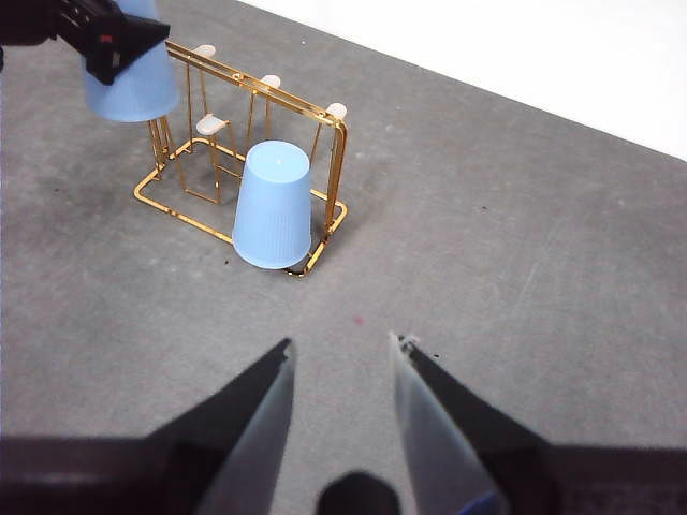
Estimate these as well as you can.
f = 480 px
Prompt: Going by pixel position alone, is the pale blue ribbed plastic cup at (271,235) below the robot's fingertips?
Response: no

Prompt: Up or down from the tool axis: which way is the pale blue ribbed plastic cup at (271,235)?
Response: down

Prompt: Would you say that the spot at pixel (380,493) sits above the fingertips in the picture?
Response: no

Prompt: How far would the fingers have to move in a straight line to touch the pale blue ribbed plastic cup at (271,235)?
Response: 13.2 inches

